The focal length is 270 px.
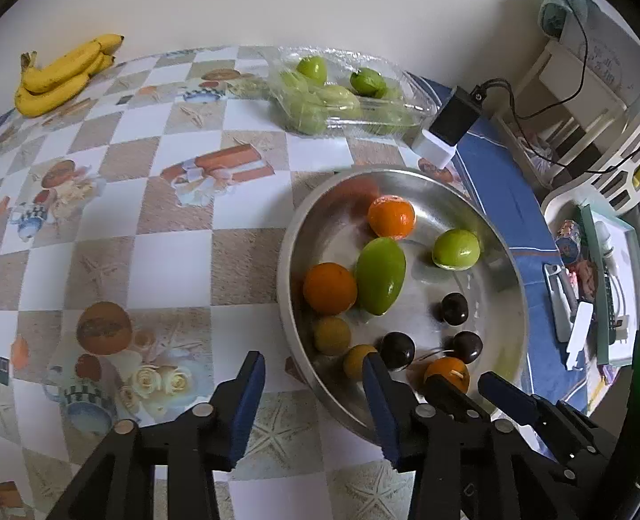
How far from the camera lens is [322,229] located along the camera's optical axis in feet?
0.69

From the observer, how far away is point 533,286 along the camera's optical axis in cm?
26.8

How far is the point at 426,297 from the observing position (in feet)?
0.72

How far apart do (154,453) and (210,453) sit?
0.02m

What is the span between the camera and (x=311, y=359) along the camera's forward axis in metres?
0.16

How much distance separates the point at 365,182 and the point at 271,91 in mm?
147

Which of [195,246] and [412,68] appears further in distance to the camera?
[412,68]

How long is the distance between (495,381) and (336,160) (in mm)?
238

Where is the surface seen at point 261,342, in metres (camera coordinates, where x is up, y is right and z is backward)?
(-0.055, -0.039, -0.173)

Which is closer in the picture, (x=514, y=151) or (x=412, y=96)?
(x=412, y=96)

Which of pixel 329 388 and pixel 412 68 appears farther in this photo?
pixel 412 68

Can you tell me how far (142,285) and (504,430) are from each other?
0.22 m

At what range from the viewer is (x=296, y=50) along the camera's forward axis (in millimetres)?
260

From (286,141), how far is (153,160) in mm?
132

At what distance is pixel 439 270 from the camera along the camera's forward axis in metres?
0.23

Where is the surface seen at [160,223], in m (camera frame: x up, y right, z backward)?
(0.031, -0.127, -0.191)

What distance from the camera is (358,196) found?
8.95 inches

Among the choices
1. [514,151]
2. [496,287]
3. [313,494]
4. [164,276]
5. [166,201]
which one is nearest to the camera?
[313,494]

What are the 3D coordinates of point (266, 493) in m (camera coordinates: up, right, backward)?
(-0.151, -0.034, -0.127)

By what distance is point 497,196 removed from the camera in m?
0.32

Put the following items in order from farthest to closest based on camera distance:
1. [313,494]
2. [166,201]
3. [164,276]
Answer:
[166,201]
[164,276]
[313,494]

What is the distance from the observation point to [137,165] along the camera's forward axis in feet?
0.69

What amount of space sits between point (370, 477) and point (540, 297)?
0.30 meters
